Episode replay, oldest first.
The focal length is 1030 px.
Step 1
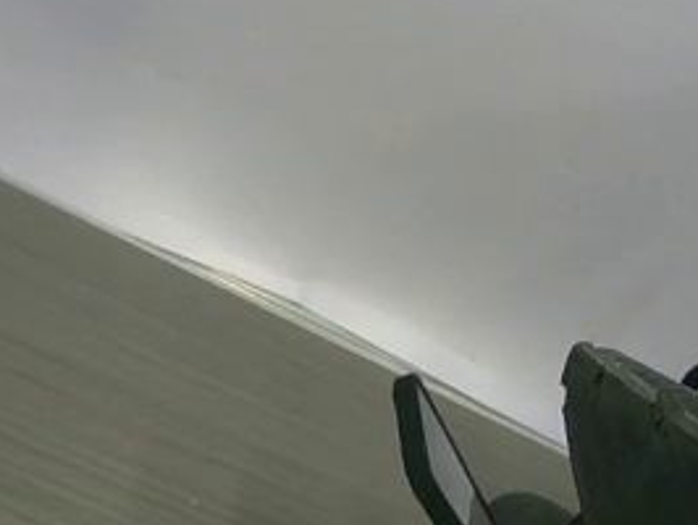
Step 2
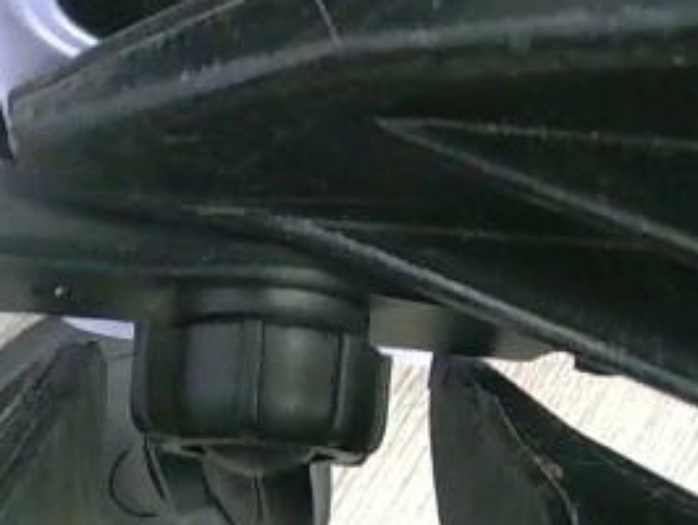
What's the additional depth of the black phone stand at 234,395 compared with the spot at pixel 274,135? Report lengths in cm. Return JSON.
{"estimate_cm": 2.6}

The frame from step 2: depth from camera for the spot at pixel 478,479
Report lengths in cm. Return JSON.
{"estimate_cm": 11.5}

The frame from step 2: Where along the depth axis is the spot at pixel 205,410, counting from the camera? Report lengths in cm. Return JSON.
{"estimate_cm": 10.9}

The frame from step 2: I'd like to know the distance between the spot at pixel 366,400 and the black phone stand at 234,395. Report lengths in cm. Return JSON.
{"estimate_cm": 1.6}

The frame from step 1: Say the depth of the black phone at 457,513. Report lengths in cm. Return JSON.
{"estimate_cm": 46.4}

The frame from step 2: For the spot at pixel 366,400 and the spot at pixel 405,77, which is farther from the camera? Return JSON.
{"estimate": "spot at pixel 366,400"}

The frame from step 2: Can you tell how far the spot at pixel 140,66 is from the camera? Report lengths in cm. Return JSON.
{"estimate_cm": 8.0}

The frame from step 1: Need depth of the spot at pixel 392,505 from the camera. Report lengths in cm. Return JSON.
{"estimate_cm": 67.7}

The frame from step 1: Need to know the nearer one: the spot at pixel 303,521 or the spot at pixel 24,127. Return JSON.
{"estimate": "spot at pixel 303,521"}

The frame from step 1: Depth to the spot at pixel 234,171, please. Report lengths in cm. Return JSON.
{"estimate_cm": 78.3}

